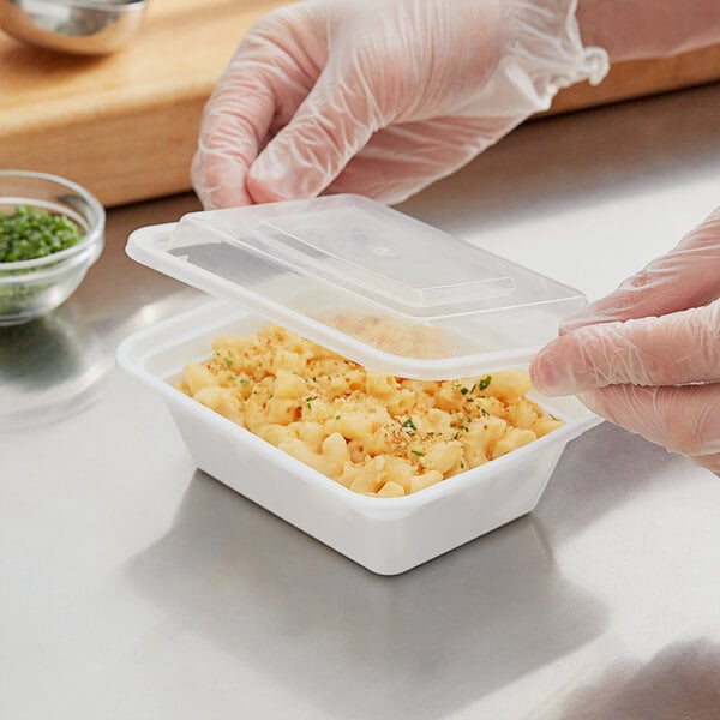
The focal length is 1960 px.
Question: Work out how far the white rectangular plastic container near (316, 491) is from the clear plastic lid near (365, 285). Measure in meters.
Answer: 0.071 meters

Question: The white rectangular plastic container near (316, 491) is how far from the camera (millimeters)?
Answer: 650 millimeters

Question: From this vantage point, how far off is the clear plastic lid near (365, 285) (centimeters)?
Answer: 64.3 centimeters

